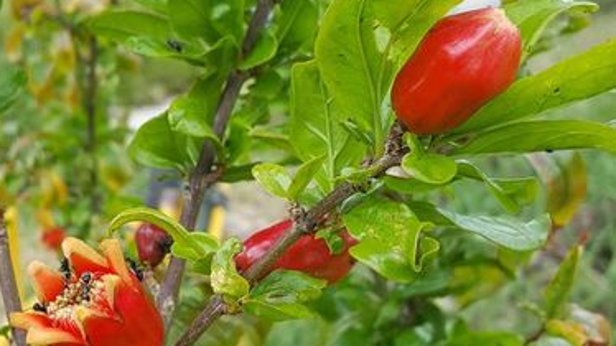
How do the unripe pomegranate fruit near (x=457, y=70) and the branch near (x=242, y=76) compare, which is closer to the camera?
the unripe pomegranate fruit

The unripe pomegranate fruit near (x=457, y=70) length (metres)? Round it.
about 0.03 m

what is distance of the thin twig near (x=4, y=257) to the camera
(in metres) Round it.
about 0.38 m

